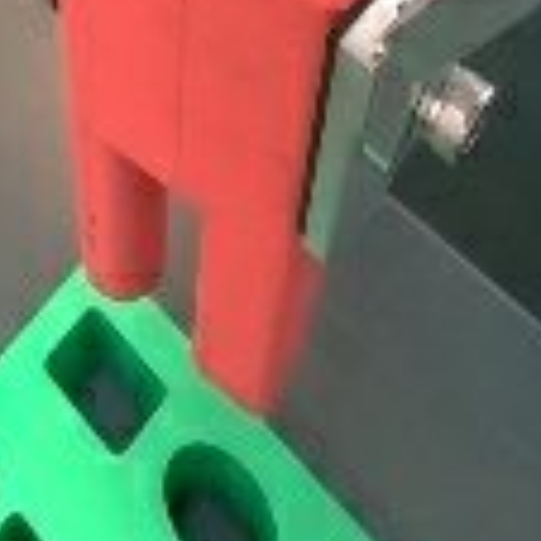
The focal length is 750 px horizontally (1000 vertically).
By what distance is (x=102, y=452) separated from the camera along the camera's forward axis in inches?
12.98

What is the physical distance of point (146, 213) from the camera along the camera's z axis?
0.570ft

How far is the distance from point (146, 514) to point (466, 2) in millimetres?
257

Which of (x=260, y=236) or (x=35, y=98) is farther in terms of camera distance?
(x=35, y=98)

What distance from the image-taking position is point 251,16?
11.5cm

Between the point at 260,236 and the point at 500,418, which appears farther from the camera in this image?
the point at 500,418

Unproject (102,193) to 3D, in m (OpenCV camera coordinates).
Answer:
(-0.038, -0.013, 0.167)

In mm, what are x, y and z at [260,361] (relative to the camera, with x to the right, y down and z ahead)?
(-2, 15, 164)

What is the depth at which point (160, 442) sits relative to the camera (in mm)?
334

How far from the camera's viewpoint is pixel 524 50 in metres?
0.353

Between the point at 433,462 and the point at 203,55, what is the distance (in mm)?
305

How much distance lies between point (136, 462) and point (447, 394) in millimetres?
174

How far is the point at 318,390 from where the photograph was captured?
407 mm

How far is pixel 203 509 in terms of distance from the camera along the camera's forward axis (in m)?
0.371

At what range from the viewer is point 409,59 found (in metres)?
0.107

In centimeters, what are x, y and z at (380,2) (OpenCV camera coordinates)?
(1.6, -2.9, 11.0)

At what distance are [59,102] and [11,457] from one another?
7.97 inches

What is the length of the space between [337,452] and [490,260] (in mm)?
122

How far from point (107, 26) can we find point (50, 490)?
0.224 metres

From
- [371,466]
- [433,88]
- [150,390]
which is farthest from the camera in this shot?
[371,466]

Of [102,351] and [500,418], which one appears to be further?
[500,418]

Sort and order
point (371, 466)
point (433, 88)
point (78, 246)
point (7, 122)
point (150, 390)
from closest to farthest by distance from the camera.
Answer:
point (433, 88), point (150, 390), point (371, 466), point (78, 246), point (7, 122)

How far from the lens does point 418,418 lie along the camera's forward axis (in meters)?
0.407
